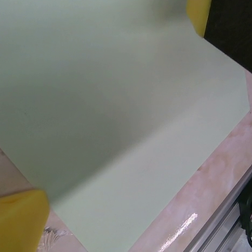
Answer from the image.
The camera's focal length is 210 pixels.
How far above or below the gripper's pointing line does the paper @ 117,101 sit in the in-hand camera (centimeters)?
3 up
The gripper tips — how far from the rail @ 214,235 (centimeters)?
16
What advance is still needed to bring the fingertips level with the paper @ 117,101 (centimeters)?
4
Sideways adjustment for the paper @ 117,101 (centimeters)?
2 to the left
